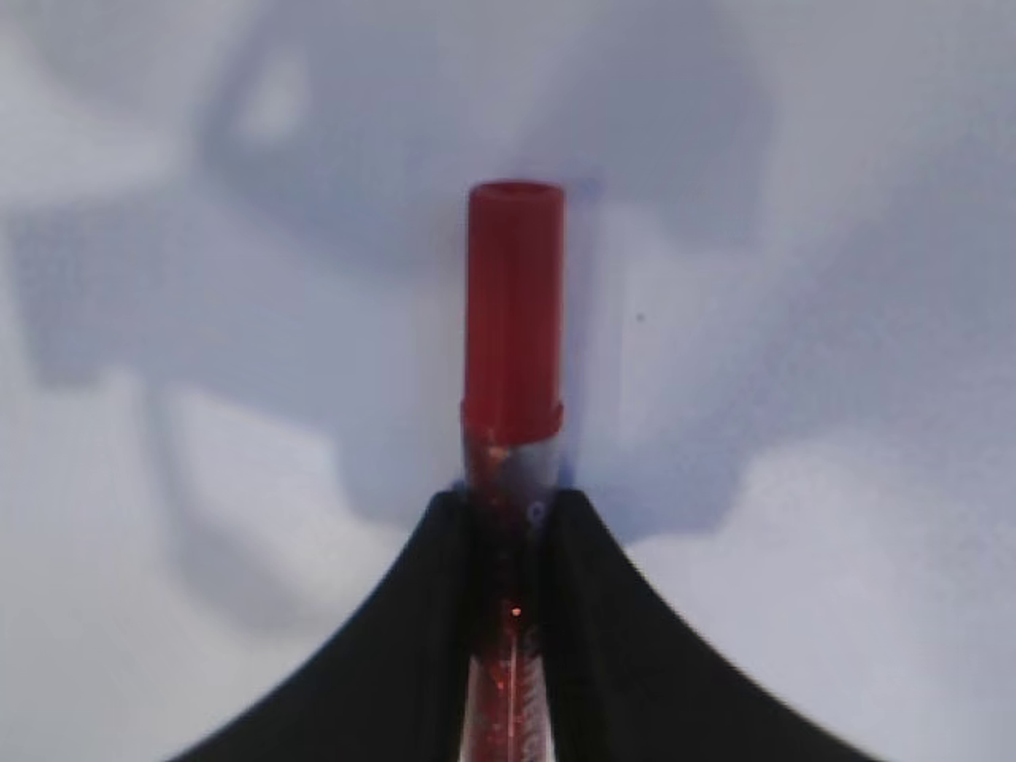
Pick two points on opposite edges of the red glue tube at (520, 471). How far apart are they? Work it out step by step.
Actual size ≈ 1.3 cm
Edges: (465, 471), (555, 471)
Apparent size = 555 - 465 = 90 px
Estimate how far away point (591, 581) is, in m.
0.09
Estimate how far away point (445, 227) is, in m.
0.11
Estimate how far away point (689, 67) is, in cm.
9.7
